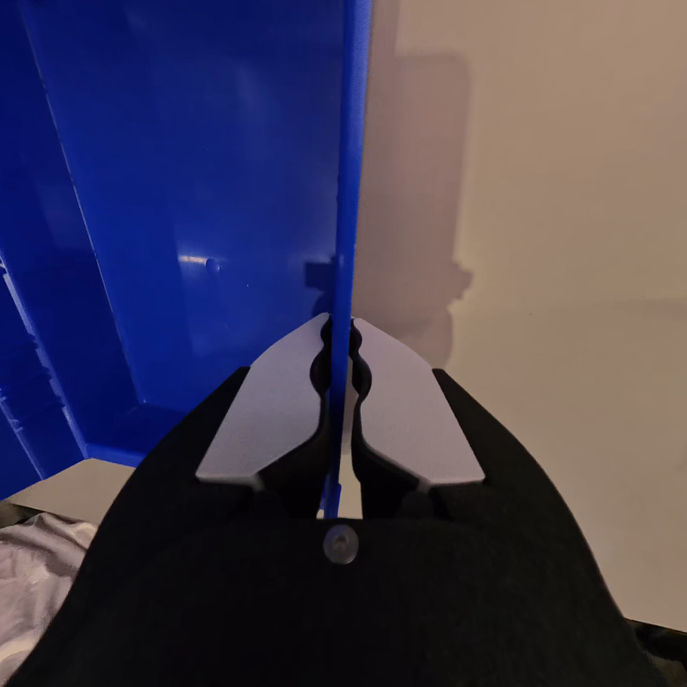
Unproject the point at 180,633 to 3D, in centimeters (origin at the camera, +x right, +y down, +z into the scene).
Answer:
(-2.2, 3.9, 3.9)

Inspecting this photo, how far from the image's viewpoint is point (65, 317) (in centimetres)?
19.3

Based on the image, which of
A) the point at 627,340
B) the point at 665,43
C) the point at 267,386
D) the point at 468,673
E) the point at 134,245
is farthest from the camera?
the point at 134,245

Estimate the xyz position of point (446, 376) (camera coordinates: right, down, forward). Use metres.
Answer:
(0.033, 0.011, 0.092)

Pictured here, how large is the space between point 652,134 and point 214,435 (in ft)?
0.701

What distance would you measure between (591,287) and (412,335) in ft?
0.327

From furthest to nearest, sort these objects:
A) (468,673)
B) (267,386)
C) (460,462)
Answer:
1. (267,386)
2. (460,462)
3. (468,673)

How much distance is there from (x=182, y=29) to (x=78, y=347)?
7.88 inches

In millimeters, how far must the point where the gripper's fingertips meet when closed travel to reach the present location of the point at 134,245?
160

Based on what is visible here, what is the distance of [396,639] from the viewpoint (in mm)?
39

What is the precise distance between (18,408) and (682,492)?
44.3cm

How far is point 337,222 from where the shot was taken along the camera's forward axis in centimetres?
16.1

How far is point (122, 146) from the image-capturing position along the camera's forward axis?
0.169 m

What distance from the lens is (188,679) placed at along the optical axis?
36 mm

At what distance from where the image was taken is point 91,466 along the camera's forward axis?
1.055ft

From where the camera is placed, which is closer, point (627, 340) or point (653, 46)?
point (653, 46)

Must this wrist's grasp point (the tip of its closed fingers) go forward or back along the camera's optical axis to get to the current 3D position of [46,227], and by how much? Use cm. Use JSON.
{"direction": "forward", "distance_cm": 3.3}

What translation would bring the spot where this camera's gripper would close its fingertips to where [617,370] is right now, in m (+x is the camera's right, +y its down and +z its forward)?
(0.166, 0.026, 0.031)

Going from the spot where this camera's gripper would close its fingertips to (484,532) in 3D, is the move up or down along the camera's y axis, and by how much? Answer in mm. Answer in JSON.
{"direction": "down", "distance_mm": 45}

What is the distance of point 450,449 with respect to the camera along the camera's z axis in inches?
2.71

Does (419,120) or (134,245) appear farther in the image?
(134,245)

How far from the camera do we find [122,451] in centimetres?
21.3

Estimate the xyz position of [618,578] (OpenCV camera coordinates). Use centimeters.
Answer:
(23.7, 20.2, 24.8)

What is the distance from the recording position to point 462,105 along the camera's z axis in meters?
0.137

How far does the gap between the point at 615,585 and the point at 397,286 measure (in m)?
0.330

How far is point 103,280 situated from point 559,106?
0.952 feet
